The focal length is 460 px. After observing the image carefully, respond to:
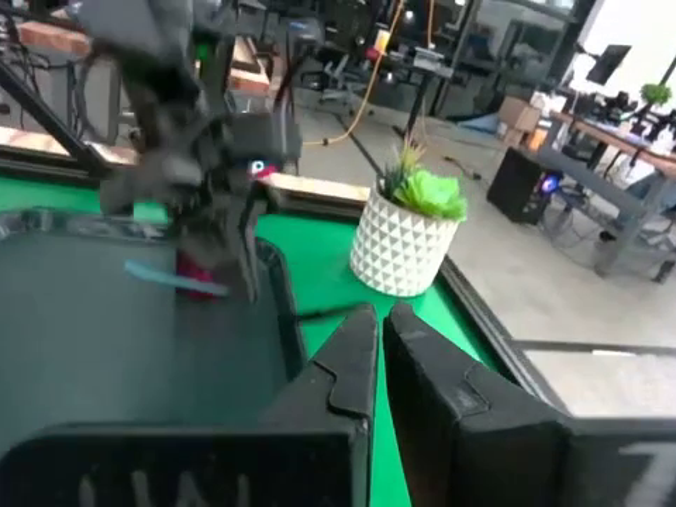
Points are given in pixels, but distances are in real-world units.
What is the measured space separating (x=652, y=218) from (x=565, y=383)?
2.149 metres

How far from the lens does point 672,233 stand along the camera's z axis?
12.743 feet

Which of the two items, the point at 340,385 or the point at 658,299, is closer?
the point at 340,385

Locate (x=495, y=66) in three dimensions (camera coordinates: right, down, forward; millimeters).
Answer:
(1752, -2081, 5084)

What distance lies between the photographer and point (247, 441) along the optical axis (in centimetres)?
3.5

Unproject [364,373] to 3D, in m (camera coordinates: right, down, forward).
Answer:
(0.004, 0.019, 0.071)

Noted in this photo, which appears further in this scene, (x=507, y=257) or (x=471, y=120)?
(x=471, y=120)

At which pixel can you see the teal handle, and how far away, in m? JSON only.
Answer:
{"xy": [157, 275], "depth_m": 0.572}

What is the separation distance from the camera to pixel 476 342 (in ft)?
2.083

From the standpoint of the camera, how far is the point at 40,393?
0.397 meters

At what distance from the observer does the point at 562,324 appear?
261.7cm

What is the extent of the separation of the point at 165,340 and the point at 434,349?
46.1cm

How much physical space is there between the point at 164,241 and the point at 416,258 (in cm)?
35.8

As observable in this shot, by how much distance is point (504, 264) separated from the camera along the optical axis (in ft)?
10.345

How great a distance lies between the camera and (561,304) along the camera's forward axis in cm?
282.2

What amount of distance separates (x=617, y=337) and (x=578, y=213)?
1.813 meters

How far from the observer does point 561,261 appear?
3452 mm

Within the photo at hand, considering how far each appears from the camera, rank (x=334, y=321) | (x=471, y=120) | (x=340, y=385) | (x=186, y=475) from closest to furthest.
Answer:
1. (x=186, y=475)
2. (x=340, y=385)
3. (x=334, y=321)
4. (x=471, y=120)
